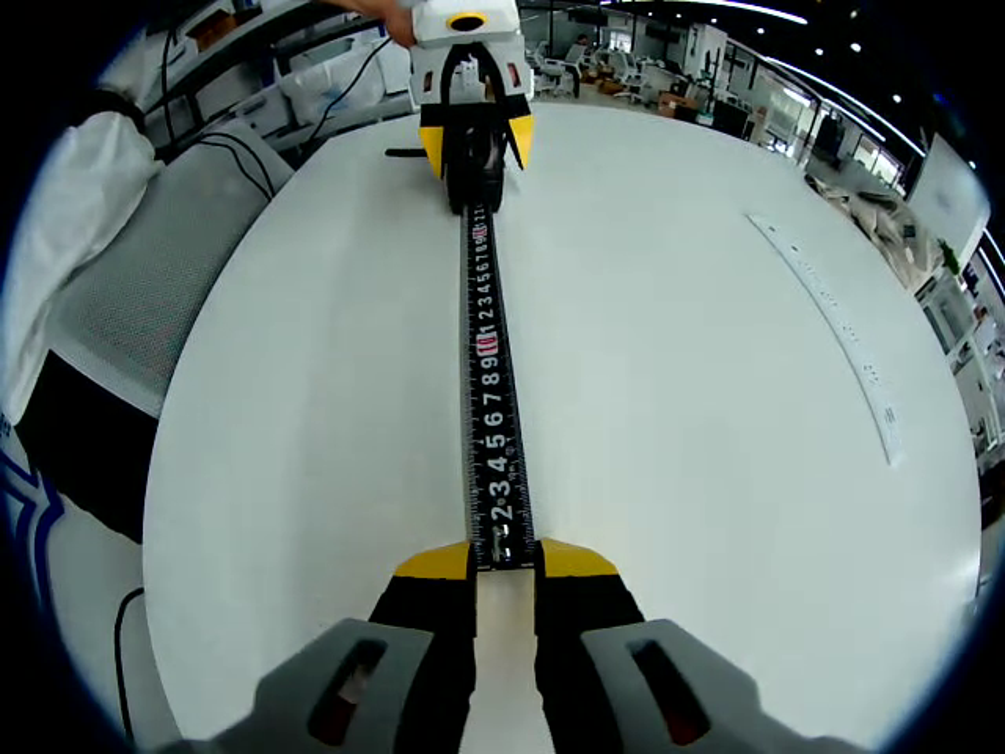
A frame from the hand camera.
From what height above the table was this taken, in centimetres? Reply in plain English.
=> The camera is at 14.3cm.
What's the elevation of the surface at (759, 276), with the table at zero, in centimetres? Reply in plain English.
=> It's 0.0cm up.
